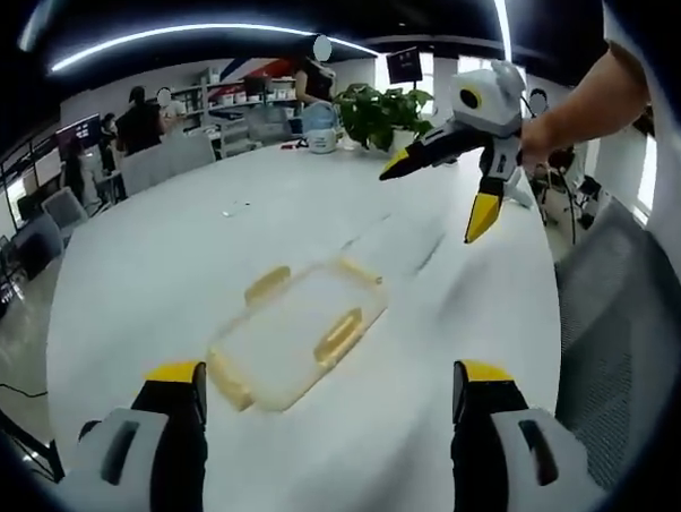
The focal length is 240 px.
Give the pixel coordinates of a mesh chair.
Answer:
(615,341)

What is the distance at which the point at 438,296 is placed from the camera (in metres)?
0.261

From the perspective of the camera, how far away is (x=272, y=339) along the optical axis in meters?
0.214

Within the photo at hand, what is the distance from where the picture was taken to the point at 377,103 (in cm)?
66.1

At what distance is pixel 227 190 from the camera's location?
0.558 metres

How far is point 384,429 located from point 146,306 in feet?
1.014

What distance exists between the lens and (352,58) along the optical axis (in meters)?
4.680

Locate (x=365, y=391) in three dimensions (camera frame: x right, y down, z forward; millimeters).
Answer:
(21, 110, 173)

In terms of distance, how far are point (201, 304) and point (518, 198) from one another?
722 mm

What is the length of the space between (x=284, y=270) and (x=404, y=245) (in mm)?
184

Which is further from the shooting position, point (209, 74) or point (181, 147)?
point (209, 74)

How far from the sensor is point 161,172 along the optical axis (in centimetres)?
74.7

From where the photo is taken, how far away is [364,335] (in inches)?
8.68

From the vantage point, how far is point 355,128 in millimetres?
770

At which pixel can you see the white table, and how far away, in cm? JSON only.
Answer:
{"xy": [152, 262], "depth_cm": 31.1}

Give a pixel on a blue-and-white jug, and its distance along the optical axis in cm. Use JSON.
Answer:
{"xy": [319, 124], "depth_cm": 82.5}

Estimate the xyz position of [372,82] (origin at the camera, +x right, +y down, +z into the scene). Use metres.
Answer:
(0.818, -4.344, 4.826)

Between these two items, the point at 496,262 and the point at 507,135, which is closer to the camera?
the point at 507,135

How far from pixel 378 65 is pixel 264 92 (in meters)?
3.180

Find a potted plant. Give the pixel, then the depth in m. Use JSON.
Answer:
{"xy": [378, 114], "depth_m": 0.673}

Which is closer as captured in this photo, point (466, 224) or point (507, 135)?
point (507, 135)
